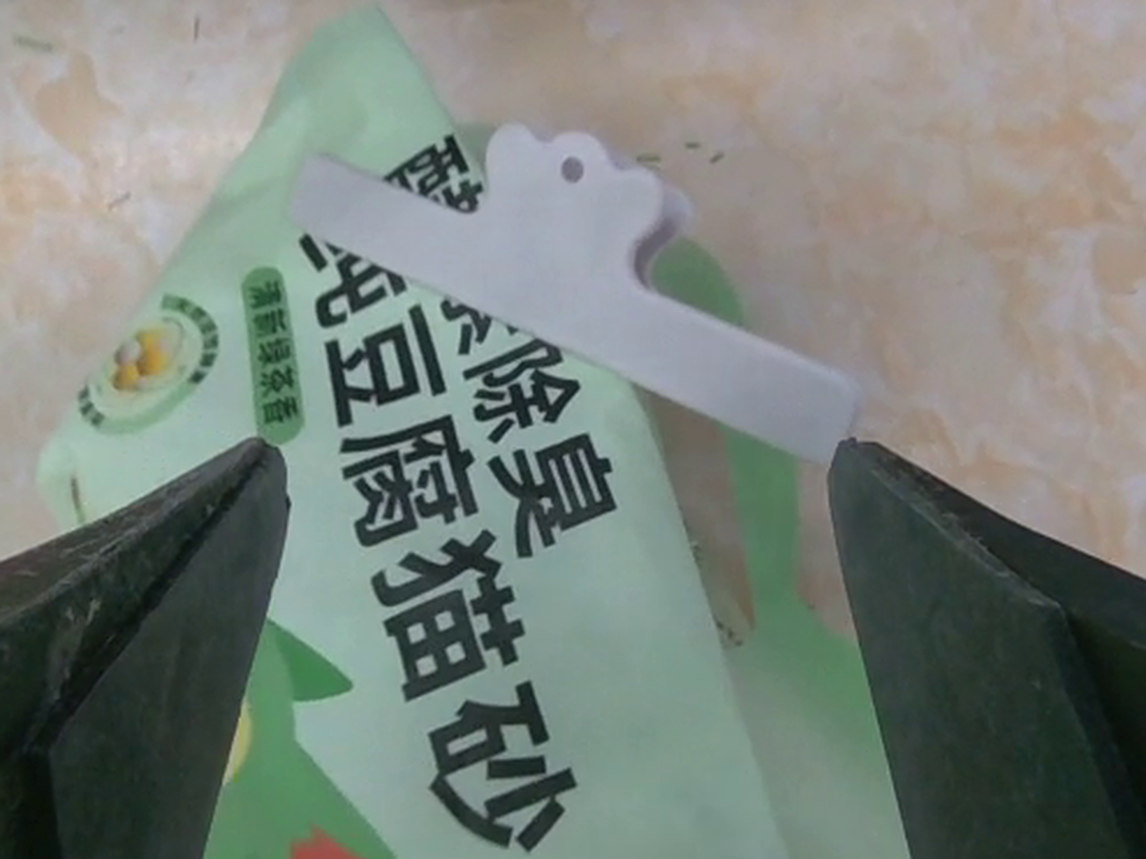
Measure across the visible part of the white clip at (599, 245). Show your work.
Actual span ≈ 4.4 cm
Edge pixels: (555, 344), (636, 165)
Apparent span = √((636 − 555)² + (344 − 165)²) = 196 px
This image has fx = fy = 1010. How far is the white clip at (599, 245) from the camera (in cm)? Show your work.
Distance = focal length × actual span / apparent span = 1010 × 4.4 / 196 = 22.7 cm
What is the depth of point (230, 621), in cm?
12.6
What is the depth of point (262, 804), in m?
0.206
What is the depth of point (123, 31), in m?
0.380
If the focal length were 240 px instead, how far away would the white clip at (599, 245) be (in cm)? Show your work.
Distance = focal length × actual span / apparent span = 240 × 4.4 / 196 = 5.4 cm
